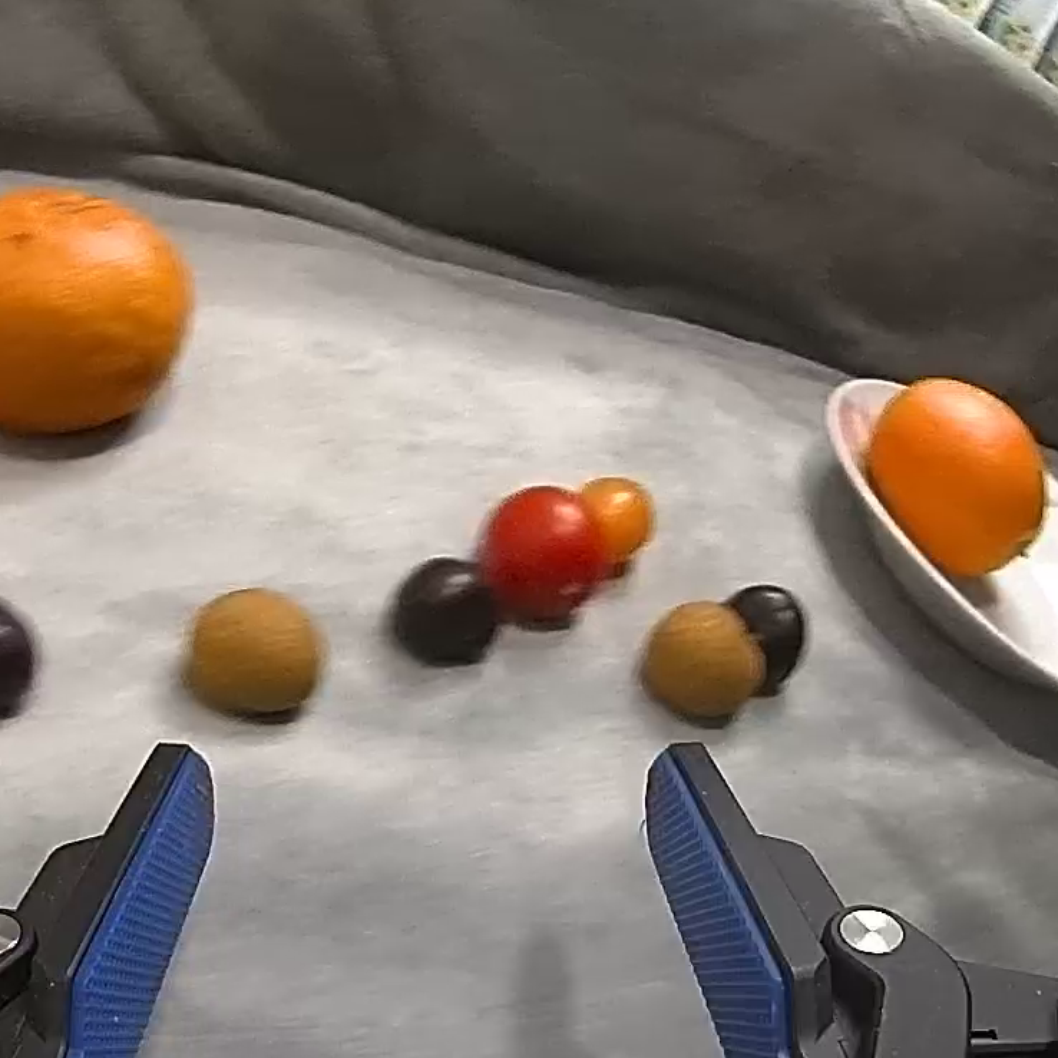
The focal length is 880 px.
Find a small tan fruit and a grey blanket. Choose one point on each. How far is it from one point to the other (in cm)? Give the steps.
Small tan fruit: at (251, 655), depth ≈ 16.5 cm
Grey blanket: at (571, 48), depth ≈ 29.9 cm
Offset across the image ≈ 22.7 cm
Depth offset = 29.9 - 16.5 = 13.4 cm
Distance = √(offset across the image² + depth offset²) = √(22.7² + 13.4²) = 26.4 cm
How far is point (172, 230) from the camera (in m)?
0.306
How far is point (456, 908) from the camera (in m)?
0.152
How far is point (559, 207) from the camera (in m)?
0.350
